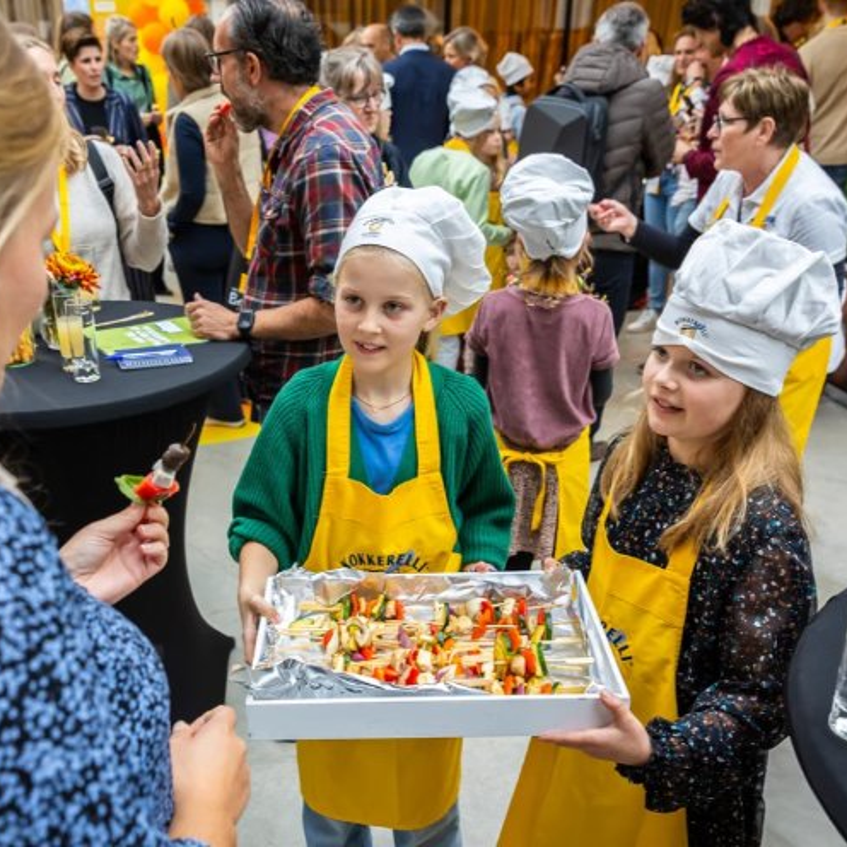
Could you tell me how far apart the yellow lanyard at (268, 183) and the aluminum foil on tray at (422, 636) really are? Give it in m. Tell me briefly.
Best guess: 0.98 meters.
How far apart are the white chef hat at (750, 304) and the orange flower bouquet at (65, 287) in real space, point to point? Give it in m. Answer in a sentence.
My estimate is 1.05 meters.
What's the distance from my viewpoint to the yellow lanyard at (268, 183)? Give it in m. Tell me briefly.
Close to 2.17 meters.
